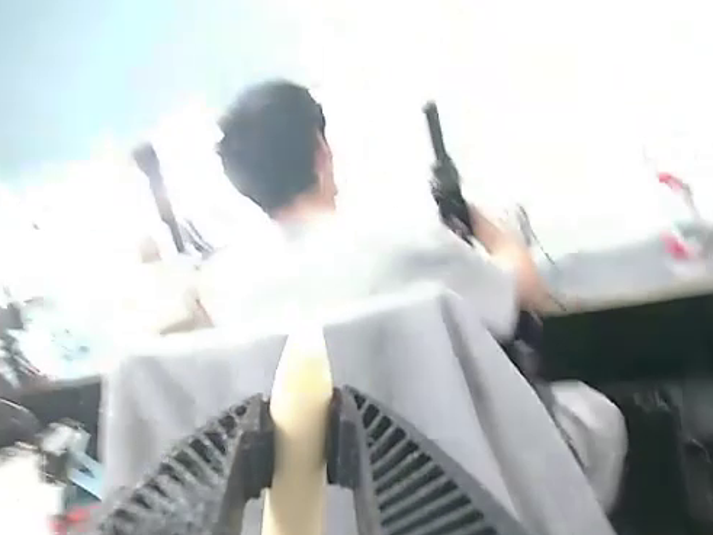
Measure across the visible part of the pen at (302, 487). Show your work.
True span ~ 1.1 cm
Endpoints: (272, 486), (324, 489)
Span in pixels = sqrt((324 - 272)**2 + (489 - 486)**2) = 52 px
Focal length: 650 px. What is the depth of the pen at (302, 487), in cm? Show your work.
Depth = focal length * true span / span in pixels = 650 * 1.1 / 52 = 13.8 cm
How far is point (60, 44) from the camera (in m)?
2.514
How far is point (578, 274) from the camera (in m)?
1.420
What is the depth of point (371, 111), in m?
2.017
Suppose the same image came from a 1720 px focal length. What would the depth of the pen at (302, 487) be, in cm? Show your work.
Depth = focal length * true span / span in pixels = 1720 * 1.1 / 52 = 36.4 cm
